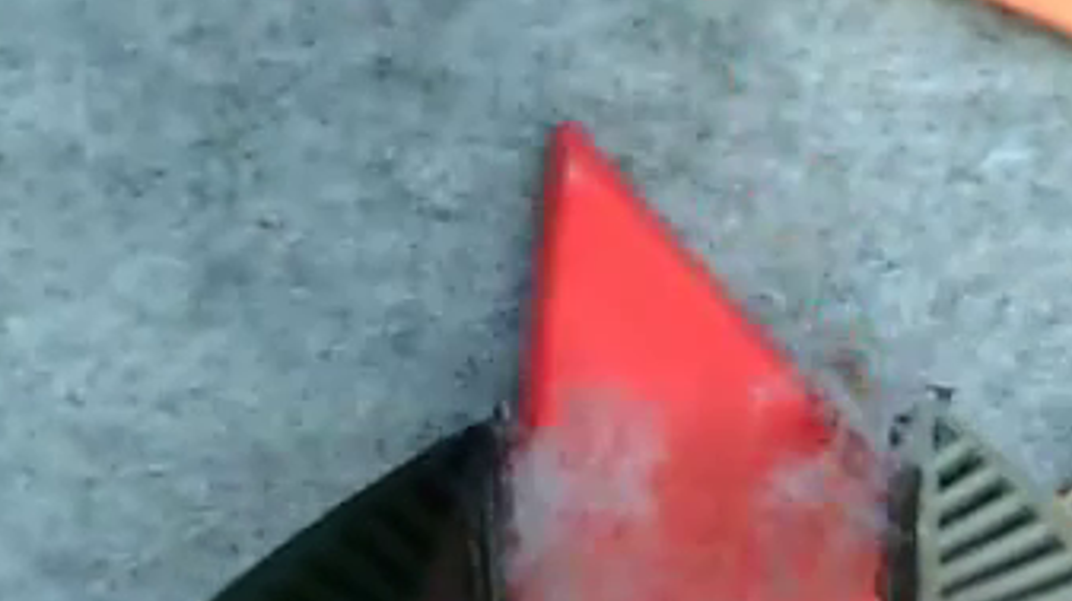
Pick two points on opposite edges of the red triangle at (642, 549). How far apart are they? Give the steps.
Real size ≈ 3.0 cm
Endpoints: (512, 535), (876, 575)
Size in pixels = √((876 − 512)² + (575 − 535)²) = 366 px
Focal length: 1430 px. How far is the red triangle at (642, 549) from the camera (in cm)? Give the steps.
Distance from the camera = focal length × real size ÷ size in pixels = 1430 × 3.0 ÷ 366 = 11.7 cm
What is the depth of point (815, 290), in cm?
12.4
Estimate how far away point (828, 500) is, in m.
0.116
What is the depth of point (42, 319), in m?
0.125
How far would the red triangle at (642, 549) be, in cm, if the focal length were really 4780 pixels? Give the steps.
Distance from the camera = focal length × real size ÷ size in pixels = 4780 × 3.0 ÷ 366 = 39.2 cm
